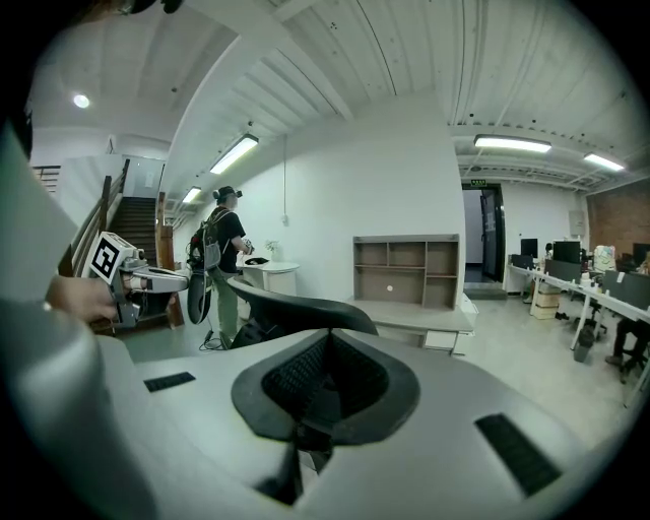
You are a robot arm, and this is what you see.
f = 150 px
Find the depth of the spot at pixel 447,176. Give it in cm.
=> 105.7 centimetres
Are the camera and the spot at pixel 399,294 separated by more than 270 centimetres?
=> nope
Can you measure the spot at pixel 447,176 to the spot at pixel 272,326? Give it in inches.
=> 64.9 inches
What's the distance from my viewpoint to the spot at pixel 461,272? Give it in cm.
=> 102.6 centimetres
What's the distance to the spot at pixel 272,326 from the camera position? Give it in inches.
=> 9.2 inches
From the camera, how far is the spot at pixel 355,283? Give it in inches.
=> 58.9 inches
